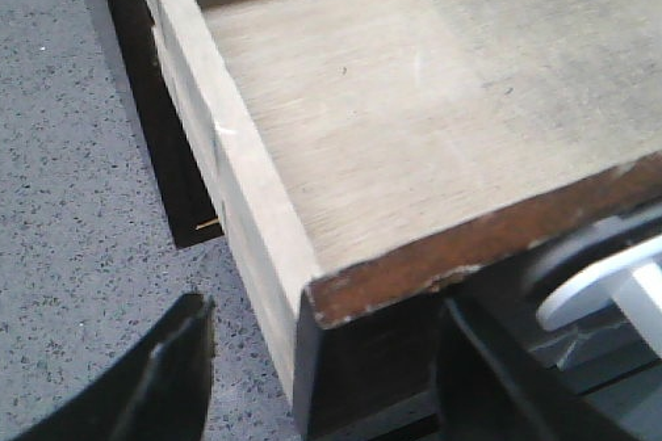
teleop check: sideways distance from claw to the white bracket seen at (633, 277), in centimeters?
Just about 7.1 centimeters right.
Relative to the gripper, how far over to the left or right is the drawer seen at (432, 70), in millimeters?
From here, 43 millimeters right.
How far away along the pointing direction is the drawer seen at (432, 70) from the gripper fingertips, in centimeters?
14.7 centimeters ahead.
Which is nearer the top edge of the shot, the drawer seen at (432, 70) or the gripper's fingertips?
The drawer seen at (432, 70) is closer to the top edge than the gripper's fingertips.
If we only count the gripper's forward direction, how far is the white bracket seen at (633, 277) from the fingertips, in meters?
About 0.031 meters, forward only.
